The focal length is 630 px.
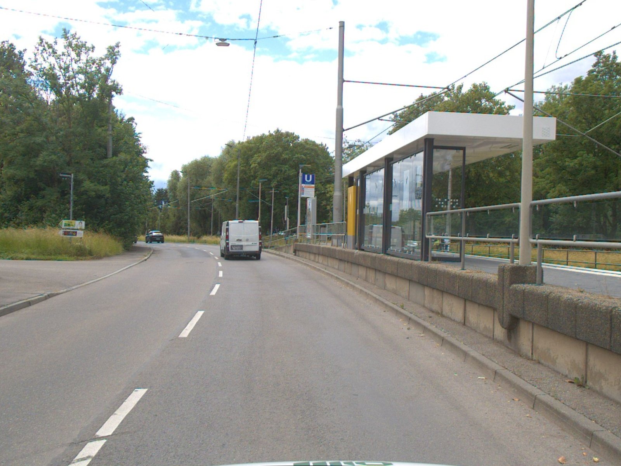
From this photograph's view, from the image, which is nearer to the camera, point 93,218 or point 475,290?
point 475,290

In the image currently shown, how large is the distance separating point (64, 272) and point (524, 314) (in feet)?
58.9

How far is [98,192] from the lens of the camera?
3658 centimetres

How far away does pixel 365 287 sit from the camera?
51.7 ft

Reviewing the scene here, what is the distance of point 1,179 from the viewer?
4094cm

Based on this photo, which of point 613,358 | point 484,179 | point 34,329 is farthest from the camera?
point 484,179

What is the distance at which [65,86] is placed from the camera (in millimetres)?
37510

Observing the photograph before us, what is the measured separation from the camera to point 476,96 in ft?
163

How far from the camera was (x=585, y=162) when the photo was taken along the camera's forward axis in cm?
3960

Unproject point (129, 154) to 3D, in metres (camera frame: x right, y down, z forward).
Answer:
(-11.80, -4.87, 40.79)

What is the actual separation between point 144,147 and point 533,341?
44972 mm

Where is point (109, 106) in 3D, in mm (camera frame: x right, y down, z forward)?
(-14365, -8585, 44783)

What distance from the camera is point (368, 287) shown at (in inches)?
625

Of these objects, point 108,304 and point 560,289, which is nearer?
point 560,289

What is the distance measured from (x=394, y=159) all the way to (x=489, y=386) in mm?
9912

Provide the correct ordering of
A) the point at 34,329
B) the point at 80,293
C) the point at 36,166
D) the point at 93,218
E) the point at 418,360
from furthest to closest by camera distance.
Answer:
the point at 93,218 > the point at 36,166 > the point at 80,293 > the point at 34,329 > the point at 418,360

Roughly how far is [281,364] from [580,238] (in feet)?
11.5

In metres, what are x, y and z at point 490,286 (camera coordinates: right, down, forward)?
(2.31, 0.65, 8.04)

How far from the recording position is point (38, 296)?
13.6m

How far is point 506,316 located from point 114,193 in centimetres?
3361

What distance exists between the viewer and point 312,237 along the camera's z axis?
97.3ft

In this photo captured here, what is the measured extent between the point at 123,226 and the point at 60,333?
1182 inches

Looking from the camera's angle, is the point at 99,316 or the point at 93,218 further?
the point at 93,218
